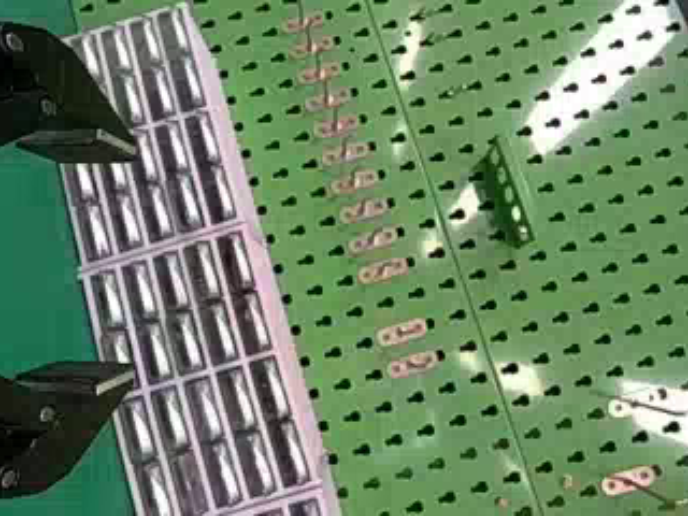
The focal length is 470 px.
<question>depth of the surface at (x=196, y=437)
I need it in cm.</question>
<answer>54.3 cm</answer>
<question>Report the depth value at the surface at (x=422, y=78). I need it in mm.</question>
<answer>778 mm</answer>
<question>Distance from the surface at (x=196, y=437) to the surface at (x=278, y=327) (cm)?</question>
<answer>16.5 cm</answer>
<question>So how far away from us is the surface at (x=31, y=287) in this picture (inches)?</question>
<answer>19.0 in</answer>
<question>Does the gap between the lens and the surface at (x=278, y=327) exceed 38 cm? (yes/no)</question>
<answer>yes</answer>
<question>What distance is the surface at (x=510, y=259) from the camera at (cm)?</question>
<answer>72.8 cm</answer>
